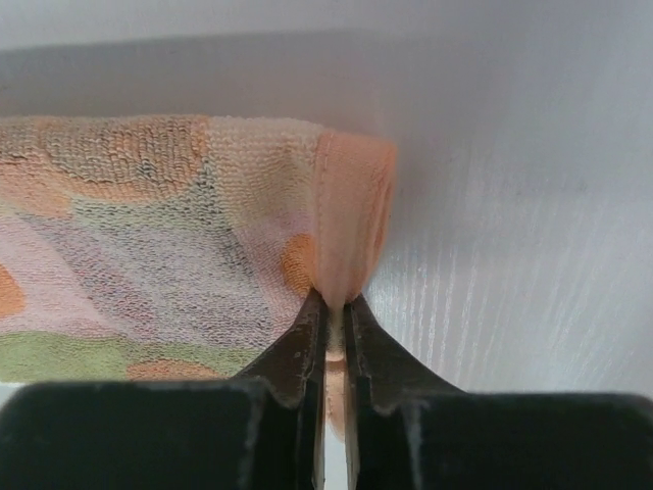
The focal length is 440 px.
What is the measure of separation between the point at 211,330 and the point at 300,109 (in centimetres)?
8.9

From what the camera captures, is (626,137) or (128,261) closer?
(626,137)

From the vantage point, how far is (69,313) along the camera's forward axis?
0.161 metres

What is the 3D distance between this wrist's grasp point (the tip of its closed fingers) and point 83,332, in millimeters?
99

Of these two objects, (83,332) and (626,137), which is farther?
(83,332)

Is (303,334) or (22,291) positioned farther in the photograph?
(22,291)

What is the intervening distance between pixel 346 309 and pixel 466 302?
4.9cm

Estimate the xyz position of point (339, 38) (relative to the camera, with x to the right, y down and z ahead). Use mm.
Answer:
(3, -46, 97)

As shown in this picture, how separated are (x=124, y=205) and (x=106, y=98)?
0.028 metres

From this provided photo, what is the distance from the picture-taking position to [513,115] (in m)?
0.104

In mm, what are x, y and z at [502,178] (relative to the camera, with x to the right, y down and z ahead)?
(47, -18, 115)

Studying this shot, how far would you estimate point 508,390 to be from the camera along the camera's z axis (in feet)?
0.578

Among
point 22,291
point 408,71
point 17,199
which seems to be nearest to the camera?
point 408,71

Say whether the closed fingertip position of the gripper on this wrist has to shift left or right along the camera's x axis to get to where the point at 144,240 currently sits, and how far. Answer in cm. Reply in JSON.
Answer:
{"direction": "left", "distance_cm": 5.7}

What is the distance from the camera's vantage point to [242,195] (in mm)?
116

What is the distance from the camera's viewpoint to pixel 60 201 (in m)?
0.123

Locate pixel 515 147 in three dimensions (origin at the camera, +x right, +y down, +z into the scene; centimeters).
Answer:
(4.8, -2.5, 10.9)

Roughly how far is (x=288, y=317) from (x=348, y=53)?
0.089m

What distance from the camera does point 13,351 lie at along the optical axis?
0.182 metres

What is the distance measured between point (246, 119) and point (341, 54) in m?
0.028

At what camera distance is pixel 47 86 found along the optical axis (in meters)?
0.111

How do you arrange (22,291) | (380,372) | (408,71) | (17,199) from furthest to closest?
(22,291)
(17,199)
(408,71)
(380,372)

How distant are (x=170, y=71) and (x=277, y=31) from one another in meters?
0.028

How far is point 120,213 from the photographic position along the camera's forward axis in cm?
12.4

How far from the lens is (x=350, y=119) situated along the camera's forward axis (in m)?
0.109

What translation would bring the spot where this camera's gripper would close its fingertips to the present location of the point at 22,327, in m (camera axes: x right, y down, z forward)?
(-0.119, 0.014, 0.021)
